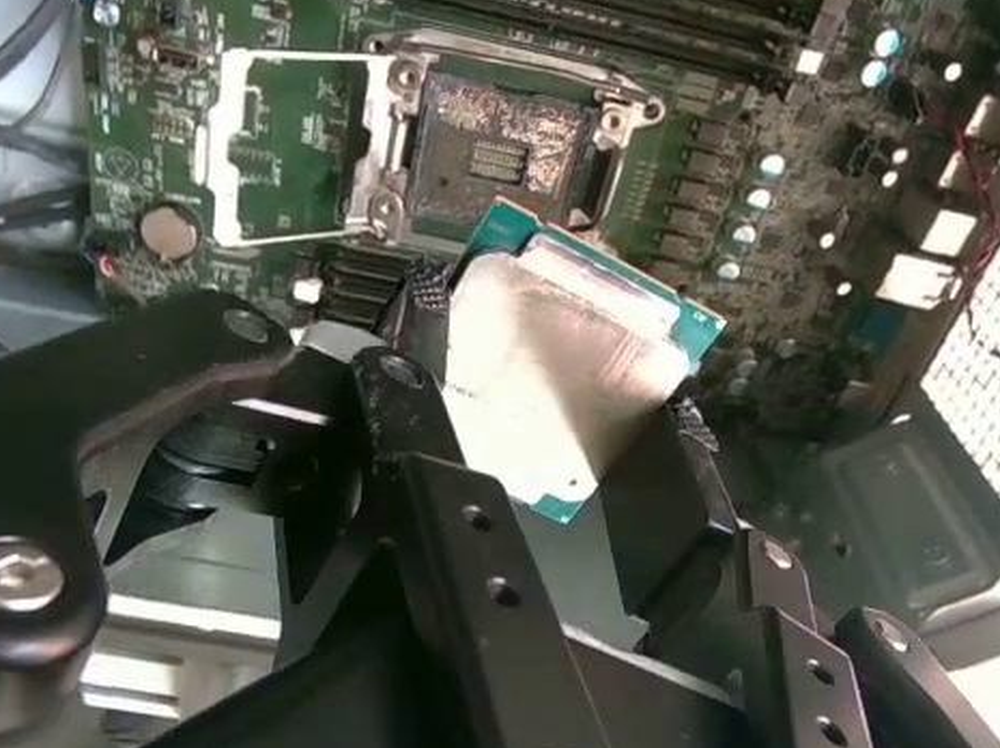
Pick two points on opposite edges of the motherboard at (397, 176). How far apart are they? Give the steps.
Actual size: about 29.5 cm
Edges: (93, 176), (925, 176)
Apparent size = 925 - 93 = 832 px
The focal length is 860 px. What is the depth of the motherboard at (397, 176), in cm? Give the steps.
Depth = focal length * actual size / apparent size = 860 * 29.5 / 832 = 30.5 cm
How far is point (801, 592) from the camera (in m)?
0.112
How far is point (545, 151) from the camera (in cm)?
29.4
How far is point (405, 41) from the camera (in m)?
0.274
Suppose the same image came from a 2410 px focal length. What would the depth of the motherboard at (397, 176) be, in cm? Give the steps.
Depth = focal length * actual size / apparent size = 2410 * 29.5 / 832 = 85.5 cm
